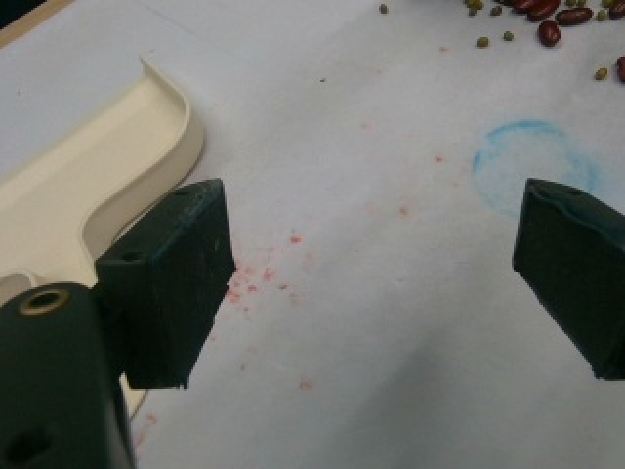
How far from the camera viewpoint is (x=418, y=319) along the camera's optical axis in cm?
14.3

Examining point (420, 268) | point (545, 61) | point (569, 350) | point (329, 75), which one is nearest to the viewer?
point (569, 350)

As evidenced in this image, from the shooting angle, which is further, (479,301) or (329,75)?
(329,75)

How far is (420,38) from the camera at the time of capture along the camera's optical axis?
8.59 inches

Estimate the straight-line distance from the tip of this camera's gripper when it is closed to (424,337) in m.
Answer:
0.056

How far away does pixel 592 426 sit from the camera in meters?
0.112

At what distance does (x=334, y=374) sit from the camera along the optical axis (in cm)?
14.3

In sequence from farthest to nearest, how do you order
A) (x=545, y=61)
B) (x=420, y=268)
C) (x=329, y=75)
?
(x=329, y=75)
(x=545, y=61)
(x=420, y=268)

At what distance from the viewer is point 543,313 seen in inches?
5.15

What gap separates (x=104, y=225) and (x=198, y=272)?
12.4 centimetres

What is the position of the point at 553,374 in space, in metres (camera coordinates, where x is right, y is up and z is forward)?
(0.073, -0.042, 0.121)

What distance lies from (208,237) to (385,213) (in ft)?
0.290

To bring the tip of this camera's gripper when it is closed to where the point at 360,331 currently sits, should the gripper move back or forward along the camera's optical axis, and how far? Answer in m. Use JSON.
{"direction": "forward", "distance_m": 0.041}

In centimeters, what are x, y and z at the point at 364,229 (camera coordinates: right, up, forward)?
(2.1, 0.2, 16.9)

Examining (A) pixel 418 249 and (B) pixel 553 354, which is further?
(A) pixel 418 249

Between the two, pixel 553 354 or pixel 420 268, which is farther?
pixel 420 268

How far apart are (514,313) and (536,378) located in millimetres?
21

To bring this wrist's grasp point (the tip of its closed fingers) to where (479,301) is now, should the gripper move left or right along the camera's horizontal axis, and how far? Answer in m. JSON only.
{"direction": "right", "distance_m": 0.042}

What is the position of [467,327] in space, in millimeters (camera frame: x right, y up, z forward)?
(52, -31, 136)

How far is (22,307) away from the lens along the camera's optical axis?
7.5 centimetres

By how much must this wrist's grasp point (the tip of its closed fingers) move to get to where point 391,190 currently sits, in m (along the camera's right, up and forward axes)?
(0.018, 0.014, 0.067)

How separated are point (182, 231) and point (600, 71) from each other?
185mm

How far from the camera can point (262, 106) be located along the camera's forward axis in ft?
0.746

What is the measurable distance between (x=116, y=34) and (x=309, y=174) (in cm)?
22.3

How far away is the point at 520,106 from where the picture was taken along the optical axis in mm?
176

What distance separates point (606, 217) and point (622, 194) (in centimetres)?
8.3

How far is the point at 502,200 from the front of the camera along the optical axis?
0.156 meters
